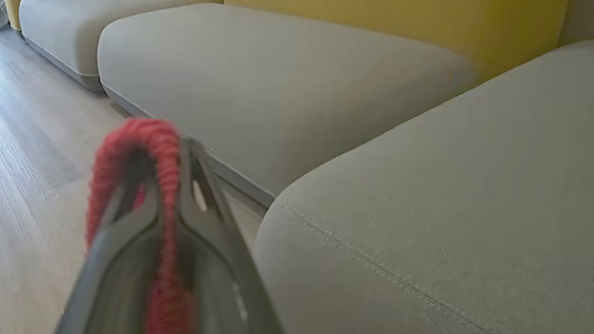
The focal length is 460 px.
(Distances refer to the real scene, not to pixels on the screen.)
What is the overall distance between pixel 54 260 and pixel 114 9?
1.12 m

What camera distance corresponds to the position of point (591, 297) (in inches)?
19.51

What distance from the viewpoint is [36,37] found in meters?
2.17

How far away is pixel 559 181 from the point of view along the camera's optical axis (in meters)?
0.64

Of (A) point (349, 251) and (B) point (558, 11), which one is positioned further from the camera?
(B) point (558, 11)

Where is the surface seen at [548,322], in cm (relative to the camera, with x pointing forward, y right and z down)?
(48.3, 21.5, 13.4)

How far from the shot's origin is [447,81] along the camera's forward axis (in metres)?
1.14

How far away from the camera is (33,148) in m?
1.42

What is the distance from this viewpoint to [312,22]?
1.39 metres

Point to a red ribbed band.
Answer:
(141, 132)

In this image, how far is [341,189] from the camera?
64.6cm

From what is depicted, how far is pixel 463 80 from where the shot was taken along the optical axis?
1.18 meters

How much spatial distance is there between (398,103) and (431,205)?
449 mm

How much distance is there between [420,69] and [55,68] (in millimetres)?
1835

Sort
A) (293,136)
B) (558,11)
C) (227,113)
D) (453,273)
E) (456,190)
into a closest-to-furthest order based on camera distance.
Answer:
1. (453,273)
2. (456,190)
3. (293,136)
4. (227,113)
5. (558,11)

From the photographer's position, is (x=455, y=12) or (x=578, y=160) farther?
(x=455, y=12)

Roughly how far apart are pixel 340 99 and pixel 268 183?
0.847 feet

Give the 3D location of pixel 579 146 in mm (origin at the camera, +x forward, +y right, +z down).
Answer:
(719, 373, -33)
